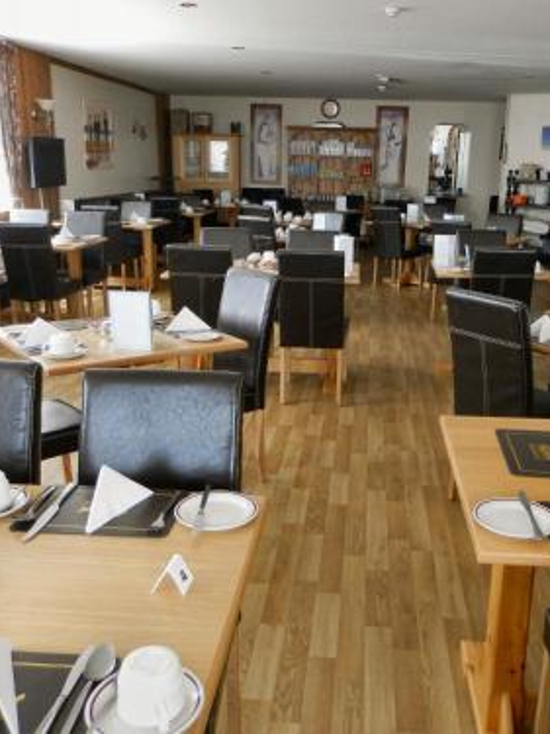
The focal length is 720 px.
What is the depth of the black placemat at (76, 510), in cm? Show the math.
Opposite edges: (11, 529), (187, 494)
Physical span parallel to the image plane ≈ 37.8 cm
Span in pixels = √((187 - 11)² + (529 - 494)²) = 179 px
Distance = focal length × physical span / span in pixels = 720 × 37.8 / 179 = 152.0 cm
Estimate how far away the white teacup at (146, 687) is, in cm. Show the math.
Opposite edges: (151, 644), (151, 728)
Physical span parallel to the image plane ≈ 11.1 cm
Span in pixels = 728 - 644 = 84 px
Distance = focal length × physical span / span in pixels = 720 × 11.1 / 84 = 95.1 cm
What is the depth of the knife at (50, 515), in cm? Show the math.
Opposite edges: (71, 481), (26, 541)
Physical span parallel to the image plane ≈ 15.8 cm
Span in pixels = √((71 - 26)² + (541 - 481)²) = 75 px
Distance = focal length × physical span / span in pixels = 720 × 15.8 / 75 = 151.7 cm
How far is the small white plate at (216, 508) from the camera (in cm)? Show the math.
Opposite edges: (174, 511), (258, 511)
Physical span parallel to the image plane ≈ 17.9 cm
Span in pixels = 258 - 174 = 84 px
Distance = focal length × physical span / span in pixels = 720 × 17.9 / 84 = 153.4 cm
